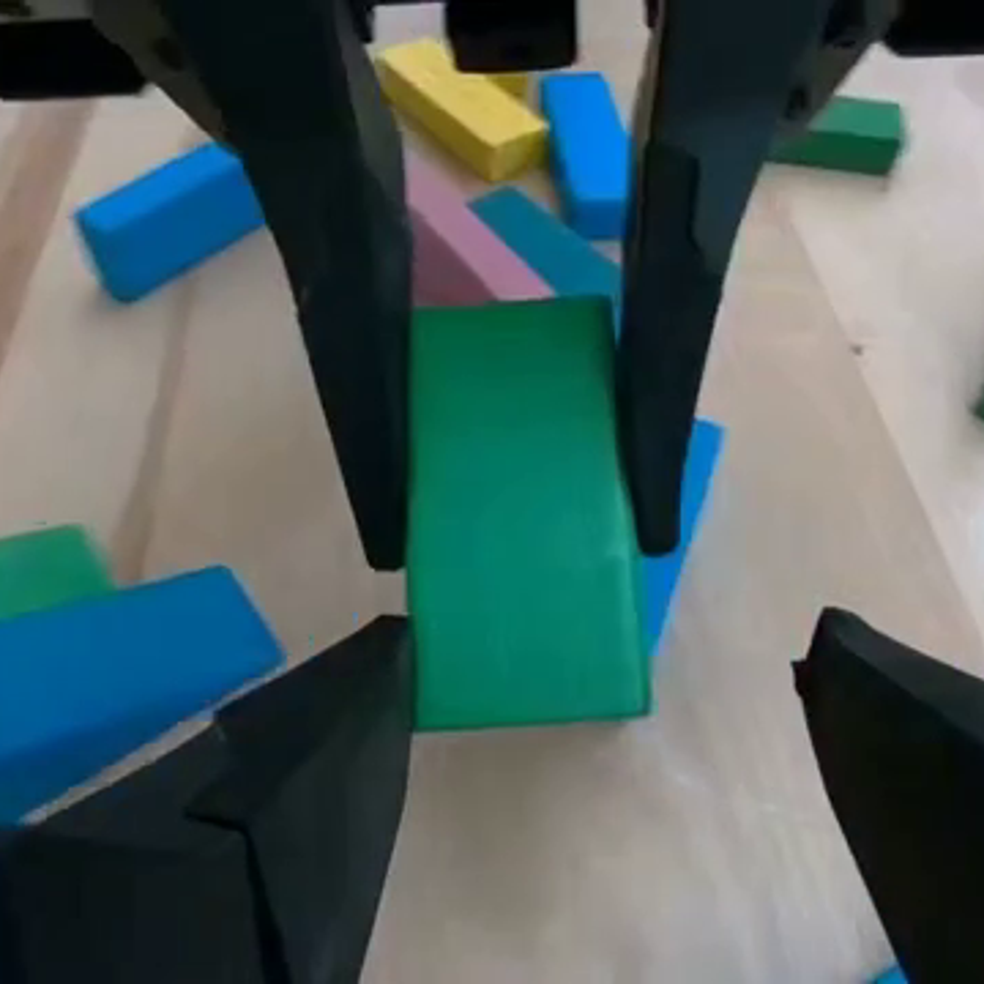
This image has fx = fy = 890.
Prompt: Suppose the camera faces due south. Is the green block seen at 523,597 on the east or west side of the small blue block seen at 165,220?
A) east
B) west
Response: B

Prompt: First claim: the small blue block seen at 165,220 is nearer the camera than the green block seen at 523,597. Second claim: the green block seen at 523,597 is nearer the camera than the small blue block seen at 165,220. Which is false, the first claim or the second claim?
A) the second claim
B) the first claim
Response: B

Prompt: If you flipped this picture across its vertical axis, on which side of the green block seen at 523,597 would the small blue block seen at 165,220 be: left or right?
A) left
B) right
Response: B

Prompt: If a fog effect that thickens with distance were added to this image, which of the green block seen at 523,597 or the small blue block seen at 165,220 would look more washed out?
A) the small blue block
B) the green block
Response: A

